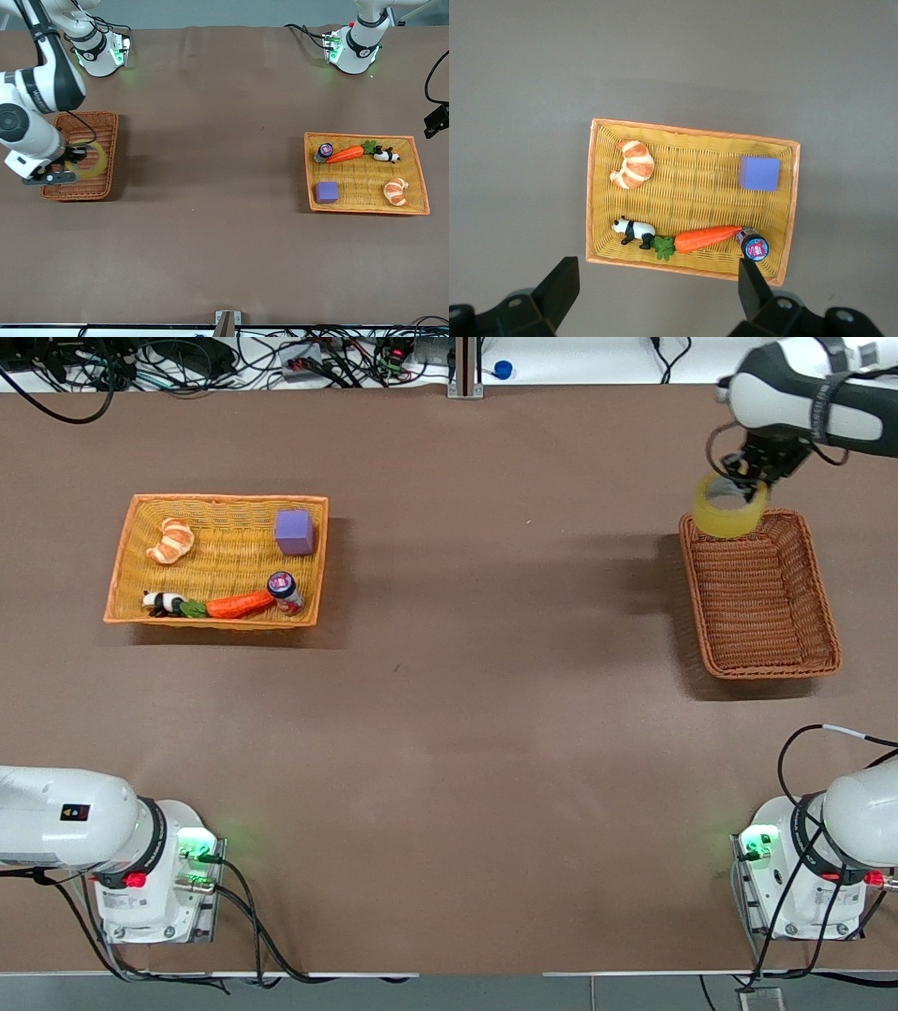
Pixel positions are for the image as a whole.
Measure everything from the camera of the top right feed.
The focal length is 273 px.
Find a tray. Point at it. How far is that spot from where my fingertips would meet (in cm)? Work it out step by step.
Where the fingertips would meet: pixel (658, 274), depth ~ 16.4 cm
Tray: pixel (591, 204), depth ~ 53.0 cm
Forward = object depth - fingertip depth = 53.0 - 16.4 = 36.6 cm
Right of the fingertips ~ -15.3 cm
Down from the fingertips ~ 0.1 cm
Total distance = sqrt(forward**2 + right**2 + down**2) = sqrt(36.6**2 + (-15.3)**2 + 0.1**2) = 39.7 cm
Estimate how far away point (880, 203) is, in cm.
57.0
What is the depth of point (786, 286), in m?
0.597
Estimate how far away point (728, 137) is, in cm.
50.7
